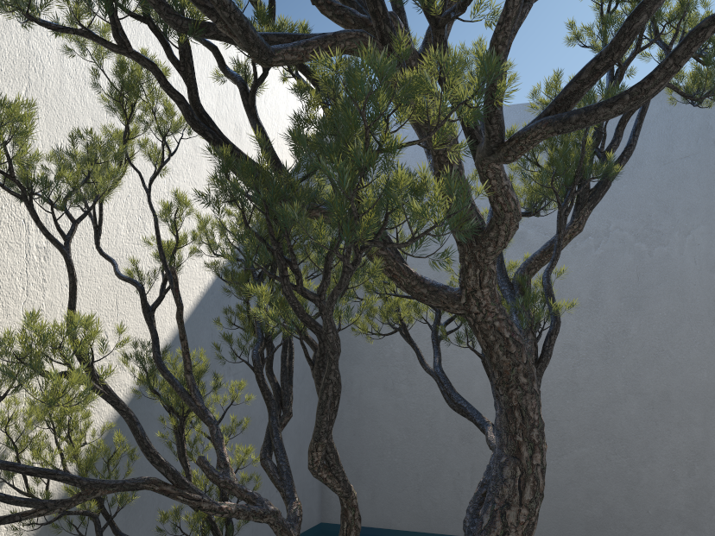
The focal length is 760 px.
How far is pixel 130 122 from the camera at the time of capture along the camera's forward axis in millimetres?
2490

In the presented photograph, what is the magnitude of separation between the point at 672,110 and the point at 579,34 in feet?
8.51

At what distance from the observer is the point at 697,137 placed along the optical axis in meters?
4.60

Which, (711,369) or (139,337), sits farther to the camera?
(711,369)

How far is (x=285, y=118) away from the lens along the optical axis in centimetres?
482

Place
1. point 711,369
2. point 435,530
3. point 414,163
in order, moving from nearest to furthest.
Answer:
point 711,369 < point 435,530 < point 414,163

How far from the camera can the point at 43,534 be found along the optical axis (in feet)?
8.80

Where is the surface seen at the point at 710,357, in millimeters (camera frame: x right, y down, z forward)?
(2026, 519, 4442)

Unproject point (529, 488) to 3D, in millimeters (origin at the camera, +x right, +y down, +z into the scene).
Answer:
(429, 547, 1877)

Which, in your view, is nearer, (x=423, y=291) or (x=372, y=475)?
(x=423, y=291)

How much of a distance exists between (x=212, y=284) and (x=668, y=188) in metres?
2.72

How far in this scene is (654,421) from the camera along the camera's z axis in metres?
4.50

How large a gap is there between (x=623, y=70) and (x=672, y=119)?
101 inches

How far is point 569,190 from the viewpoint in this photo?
7.32 ft

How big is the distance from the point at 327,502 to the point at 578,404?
1.79m

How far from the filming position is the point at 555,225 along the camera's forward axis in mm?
4817

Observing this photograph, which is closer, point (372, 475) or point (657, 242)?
point (657, 242)

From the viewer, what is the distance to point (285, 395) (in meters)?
2.50

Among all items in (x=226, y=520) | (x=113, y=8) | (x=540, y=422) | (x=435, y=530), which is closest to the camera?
(x=113, y=8)

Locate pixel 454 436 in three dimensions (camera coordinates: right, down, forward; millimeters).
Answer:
(628, 1087, 4884)

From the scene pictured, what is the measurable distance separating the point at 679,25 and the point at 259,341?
5.12 ft

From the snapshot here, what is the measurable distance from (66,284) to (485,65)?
2181mm

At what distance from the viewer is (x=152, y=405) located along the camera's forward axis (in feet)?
11.0
